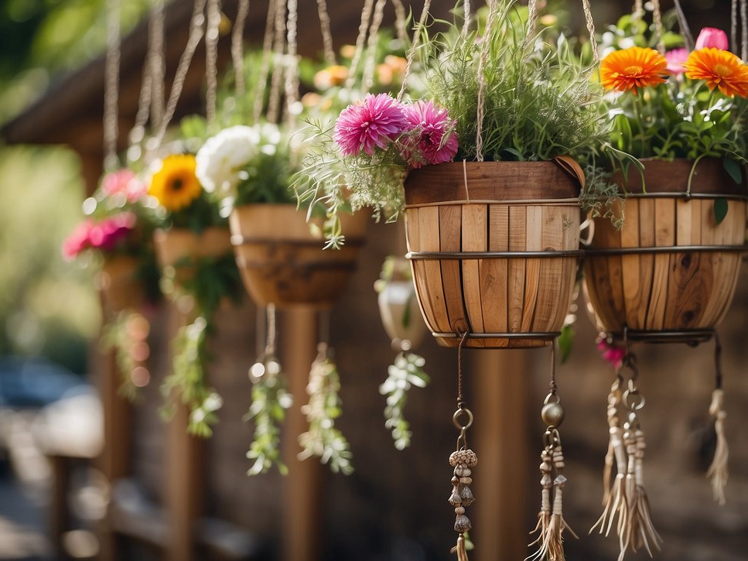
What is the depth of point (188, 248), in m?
1.992
